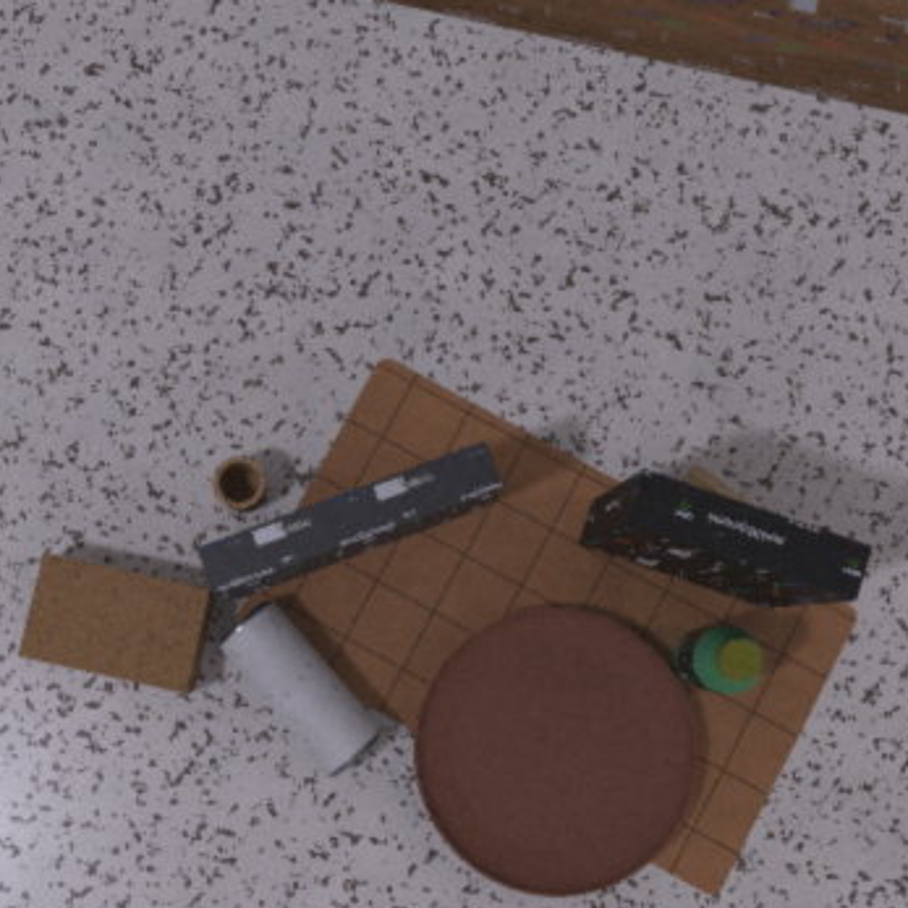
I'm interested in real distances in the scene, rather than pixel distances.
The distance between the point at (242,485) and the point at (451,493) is 8.6 in.
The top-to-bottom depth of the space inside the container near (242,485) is 1.7 in.
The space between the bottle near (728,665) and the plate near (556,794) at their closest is 0.3 in.
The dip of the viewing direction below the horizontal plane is 82 deg.
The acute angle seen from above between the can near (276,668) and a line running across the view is 49 deg.
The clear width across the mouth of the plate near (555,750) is 8.2 in.
